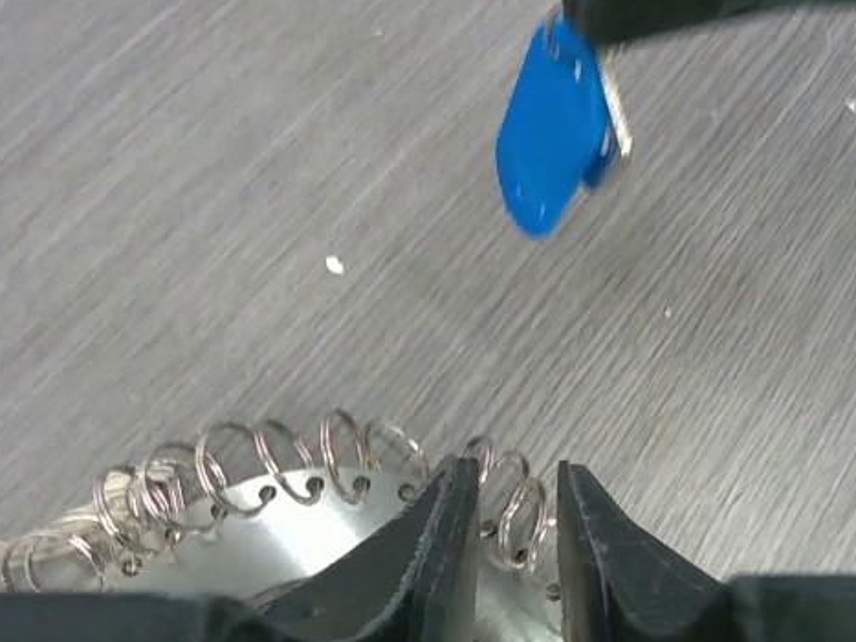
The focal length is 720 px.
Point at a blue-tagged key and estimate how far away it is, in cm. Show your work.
Pixel: (561, 140)
Edge pixels: (513, 94), (601, 182)
Size in pixels = sqrt((601 - 513)^2 + (182 - 94)^2) = 124 px
Physical size ≈ 2.0 cm
Distance = focal length * physical size / size in pixels = 720 * 2.0 / 124 = 11.6 cm
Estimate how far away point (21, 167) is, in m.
0.19
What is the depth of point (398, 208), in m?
0.21
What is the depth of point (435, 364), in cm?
19.6
